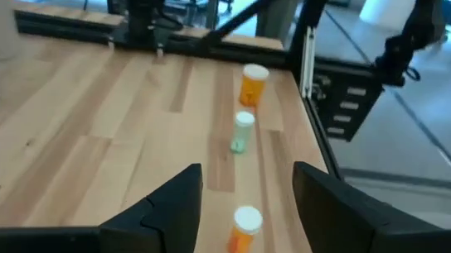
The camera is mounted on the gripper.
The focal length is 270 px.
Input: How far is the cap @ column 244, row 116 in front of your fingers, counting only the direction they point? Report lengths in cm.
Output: about 26 cm
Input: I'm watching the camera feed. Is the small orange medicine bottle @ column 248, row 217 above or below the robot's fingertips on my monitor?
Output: below
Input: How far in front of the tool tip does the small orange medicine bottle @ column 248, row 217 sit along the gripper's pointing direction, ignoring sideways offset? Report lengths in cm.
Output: about 11 cm
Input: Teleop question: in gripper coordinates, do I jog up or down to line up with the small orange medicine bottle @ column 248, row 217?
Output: down
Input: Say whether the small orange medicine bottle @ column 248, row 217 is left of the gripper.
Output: no
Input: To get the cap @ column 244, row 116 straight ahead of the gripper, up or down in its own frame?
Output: down
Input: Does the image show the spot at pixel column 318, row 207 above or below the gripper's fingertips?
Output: below
